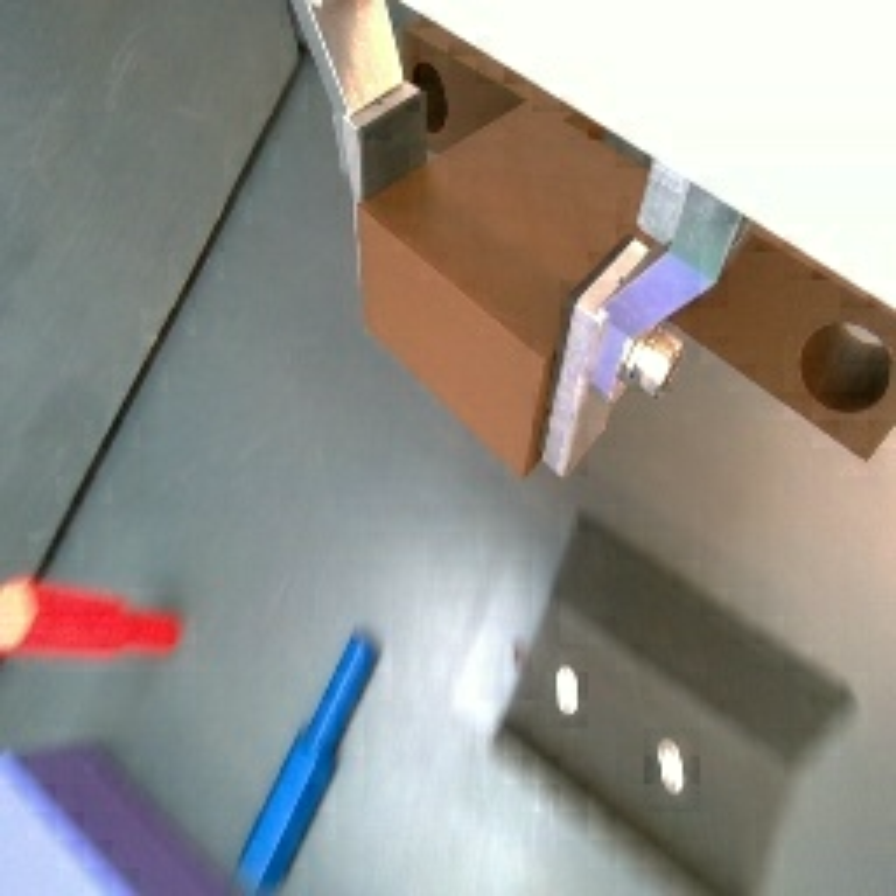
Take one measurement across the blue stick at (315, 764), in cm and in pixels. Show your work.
Actual size ≈ 2.3 cm
Edge pixels: (289, 752), (334, 773)
Apparent size = √((334 - 289)² + (773 - 752)²) = 50 px
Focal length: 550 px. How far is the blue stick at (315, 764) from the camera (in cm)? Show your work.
Depth = focal length · actual size / apparent size = 550 · 2.3 / 50 = 25.3 cm
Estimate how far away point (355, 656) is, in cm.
27.5
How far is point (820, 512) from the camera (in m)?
0.266
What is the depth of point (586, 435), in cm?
13.3
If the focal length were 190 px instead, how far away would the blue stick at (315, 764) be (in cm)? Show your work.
Depth = focal length · actual size / apparent size = 190 · 2.3 / 50 = 8.7 cm
